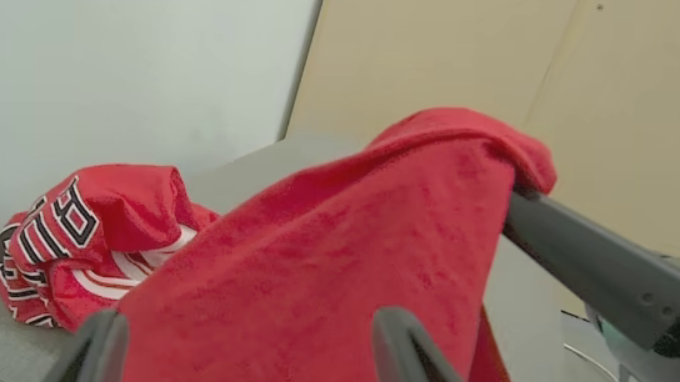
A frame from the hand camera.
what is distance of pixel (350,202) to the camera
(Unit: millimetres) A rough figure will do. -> It's 189 millimeters away.
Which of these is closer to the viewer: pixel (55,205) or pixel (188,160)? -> The closer one is pixel (55,205).
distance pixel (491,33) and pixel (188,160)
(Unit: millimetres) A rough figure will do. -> About 826 millimeters.
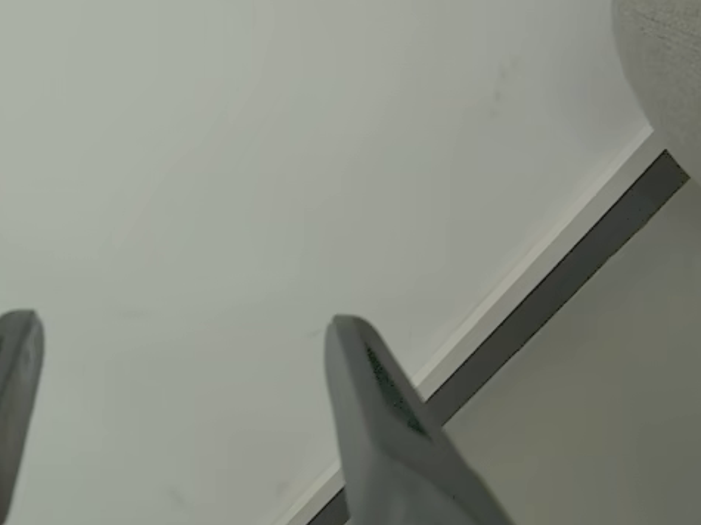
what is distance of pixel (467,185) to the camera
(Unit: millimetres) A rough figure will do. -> It's 705 millimeters away.
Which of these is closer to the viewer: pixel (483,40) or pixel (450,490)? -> The closer one is pixel (450,490).
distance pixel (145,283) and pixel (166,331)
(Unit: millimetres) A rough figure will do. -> About 60 millimeters.
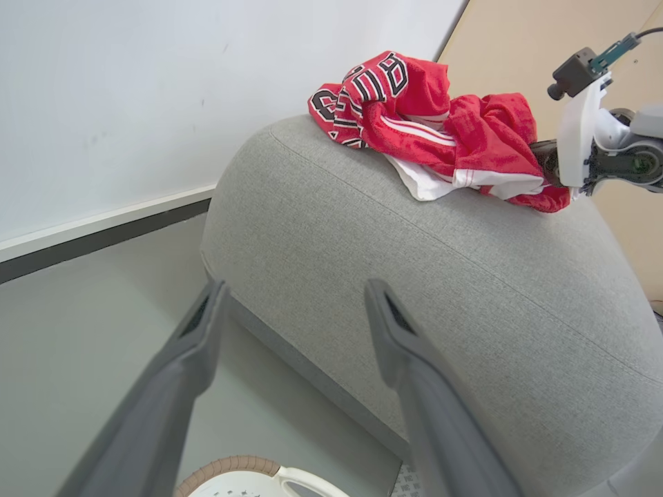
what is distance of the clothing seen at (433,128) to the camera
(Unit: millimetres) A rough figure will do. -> It's 417 millimeters away.
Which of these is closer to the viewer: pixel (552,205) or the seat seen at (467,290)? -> The closer one is the seat seen at (467,290).
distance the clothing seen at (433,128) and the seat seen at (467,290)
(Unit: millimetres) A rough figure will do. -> About 197 millimeters.
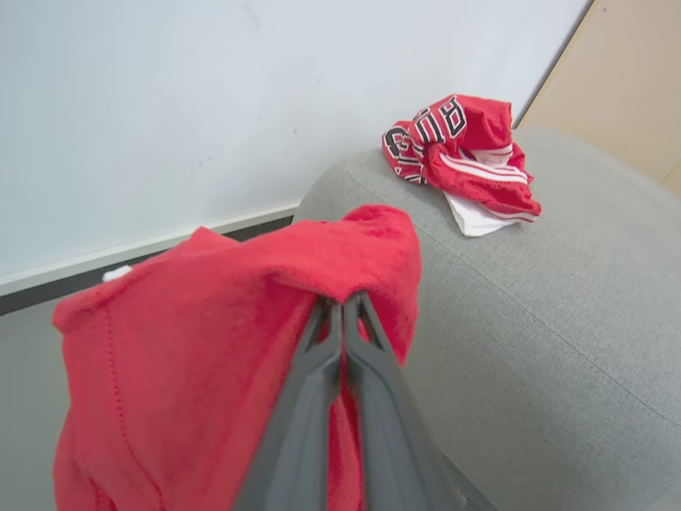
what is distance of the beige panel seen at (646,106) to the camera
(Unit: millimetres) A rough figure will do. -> It's 1255 millimeters away.
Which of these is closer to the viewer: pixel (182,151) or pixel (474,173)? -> The closer one is pixel (474,173).
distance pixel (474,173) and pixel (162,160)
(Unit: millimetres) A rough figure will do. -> About 457 millimeters.
